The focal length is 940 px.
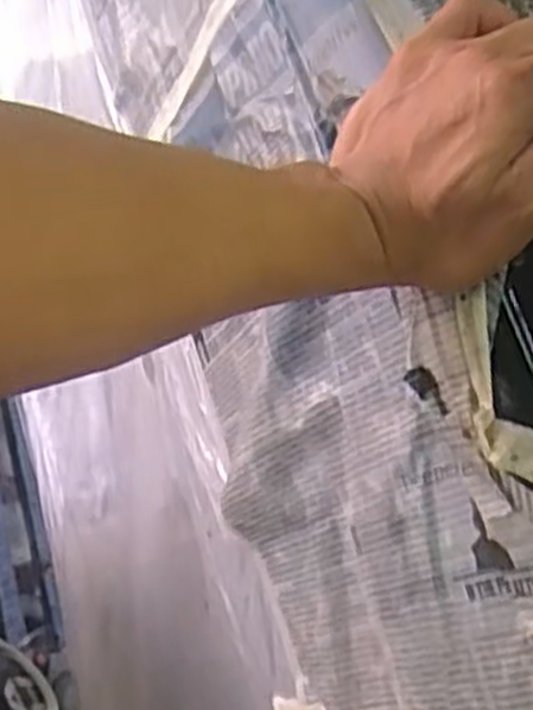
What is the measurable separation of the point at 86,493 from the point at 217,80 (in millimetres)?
468

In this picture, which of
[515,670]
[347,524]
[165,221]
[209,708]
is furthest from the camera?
[209,708]

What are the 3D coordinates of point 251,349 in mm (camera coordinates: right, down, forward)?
(-8, -3, 512)

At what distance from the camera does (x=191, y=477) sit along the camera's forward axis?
602 millimetres

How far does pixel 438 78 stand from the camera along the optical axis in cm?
35.2

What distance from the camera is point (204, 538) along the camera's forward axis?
1.967 ft

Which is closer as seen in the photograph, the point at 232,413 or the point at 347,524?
the point at 347,524

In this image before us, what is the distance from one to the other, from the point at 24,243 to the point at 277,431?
0.239 metres

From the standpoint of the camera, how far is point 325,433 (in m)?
0.463

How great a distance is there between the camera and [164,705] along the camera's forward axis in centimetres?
74.3

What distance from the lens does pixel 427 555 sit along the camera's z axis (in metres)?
0.408

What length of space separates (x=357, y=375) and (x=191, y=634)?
1.109 ft

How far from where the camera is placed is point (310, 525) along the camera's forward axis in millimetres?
487

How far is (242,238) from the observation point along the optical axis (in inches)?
12.25

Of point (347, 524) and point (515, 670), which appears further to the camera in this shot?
point (347, 524)

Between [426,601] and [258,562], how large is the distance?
5.89 inches

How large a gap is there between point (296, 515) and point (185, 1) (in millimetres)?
300

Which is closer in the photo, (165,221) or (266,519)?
(165,221)

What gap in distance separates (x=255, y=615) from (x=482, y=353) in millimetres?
260

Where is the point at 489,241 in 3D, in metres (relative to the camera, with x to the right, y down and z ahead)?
(0.082, -0.042, 0.341)

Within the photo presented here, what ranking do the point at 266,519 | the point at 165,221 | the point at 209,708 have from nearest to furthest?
the point at 165,221, the point at 266,519, the point at 209,708

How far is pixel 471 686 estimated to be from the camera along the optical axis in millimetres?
400

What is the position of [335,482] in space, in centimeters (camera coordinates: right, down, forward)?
(3.4, 6.2, 46.6)
